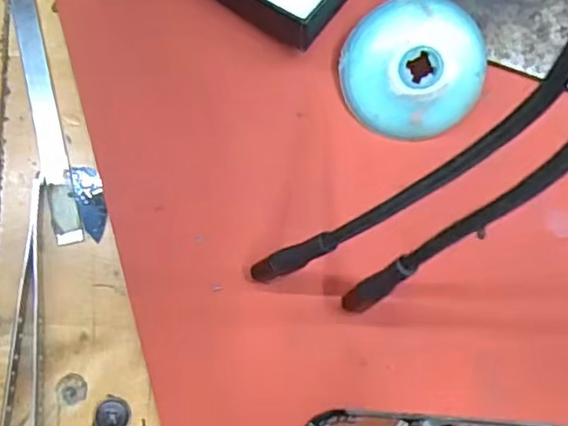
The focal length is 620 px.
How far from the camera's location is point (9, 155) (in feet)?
0.67

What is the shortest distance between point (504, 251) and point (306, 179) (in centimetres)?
6.9

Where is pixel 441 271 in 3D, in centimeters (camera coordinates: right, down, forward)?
(5.0, 1.9, 21.3)

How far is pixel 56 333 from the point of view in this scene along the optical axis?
0.647 ft

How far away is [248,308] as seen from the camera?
0.658 feet

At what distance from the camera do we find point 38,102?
0.20 metres

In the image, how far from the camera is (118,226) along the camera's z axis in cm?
20.1

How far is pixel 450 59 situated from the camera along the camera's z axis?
0.673ft

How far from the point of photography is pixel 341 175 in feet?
0.69

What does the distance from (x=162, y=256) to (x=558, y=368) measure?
0.13 meters

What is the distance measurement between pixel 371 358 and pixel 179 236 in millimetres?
73

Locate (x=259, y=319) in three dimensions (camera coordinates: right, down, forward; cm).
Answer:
(-0.8, 3.4, 20.0)

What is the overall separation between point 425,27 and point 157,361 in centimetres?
13.5

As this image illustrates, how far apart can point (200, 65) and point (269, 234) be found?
61mm

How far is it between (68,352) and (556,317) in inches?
6.22

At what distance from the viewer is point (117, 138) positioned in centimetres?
20.2

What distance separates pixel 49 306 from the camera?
7.86 inches

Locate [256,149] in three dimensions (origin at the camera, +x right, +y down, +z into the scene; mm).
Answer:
(-9, -21, 206)
